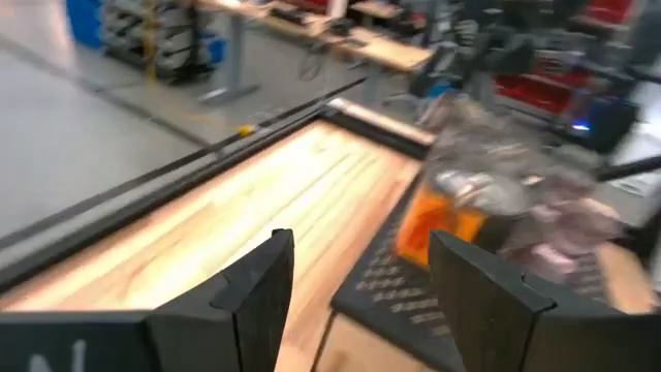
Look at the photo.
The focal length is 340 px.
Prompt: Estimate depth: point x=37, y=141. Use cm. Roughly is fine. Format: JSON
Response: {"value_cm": 189}

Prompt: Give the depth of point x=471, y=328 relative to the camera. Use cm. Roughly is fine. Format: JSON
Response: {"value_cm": 8}

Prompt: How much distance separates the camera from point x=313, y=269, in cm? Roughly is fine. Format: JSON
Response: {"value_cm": 47}

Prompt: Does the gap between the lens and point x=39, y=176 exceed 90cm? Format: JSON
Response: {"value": true}

